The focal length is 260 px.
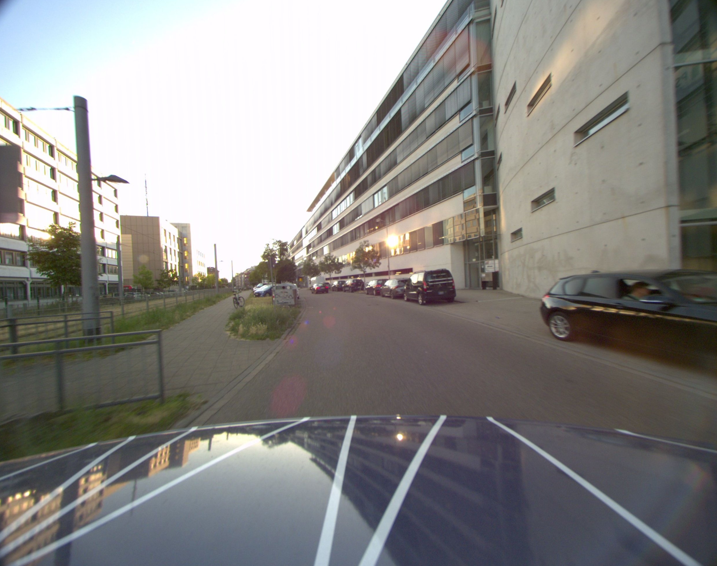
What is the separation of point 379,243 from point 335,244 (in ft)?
66.9

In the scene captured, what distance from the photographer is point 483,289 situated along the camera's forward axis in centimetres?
2112

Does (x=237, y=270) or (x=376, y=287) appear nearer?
(x=376, y=287)

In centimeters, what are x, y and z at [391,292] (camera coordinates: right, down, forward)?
(236, 69, 1922)

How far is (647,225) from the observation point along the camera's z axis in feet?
23.4

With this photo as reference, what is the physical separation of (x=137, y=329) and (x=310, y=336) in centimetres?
636

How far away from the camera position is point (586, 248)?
9197 mm

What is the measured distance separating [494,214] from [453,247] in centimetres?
401

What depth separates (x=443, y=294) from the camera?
530 inches

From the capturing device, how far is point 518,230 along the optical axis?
48.1ft

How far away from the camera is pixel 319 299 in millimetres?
24501

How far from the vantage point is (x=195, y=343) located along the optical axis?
25.4 feet

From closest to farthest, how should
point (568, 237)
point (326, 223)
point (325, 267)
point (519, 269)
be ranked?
1. point (568, 237)
2. point (519, 269)
3. point (325, 267)
4. point (326, 223)

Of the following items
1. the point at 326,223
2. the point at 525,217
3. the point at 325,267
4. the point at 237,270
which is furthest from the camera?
the point at 326,223

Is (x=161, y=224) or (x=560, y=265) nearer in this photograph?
(x=560, y=265)

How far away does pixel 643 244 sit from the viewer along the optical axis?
724cm

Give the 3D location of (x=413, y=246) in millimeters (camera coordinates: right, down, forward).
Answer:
(5780, -3847, 28150)

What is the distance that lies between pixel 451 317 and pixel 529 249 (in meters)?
6.58

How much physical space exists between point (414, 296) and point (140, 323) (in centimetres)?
1245

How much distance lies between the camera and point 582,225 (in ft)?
30.6

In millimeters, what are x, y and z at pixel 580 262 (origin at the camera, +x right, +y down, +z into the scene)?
(7848, -723, 9513)

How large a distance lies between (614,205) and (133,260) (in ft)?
293

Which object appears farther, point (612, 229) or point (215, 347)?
point (612, 229)
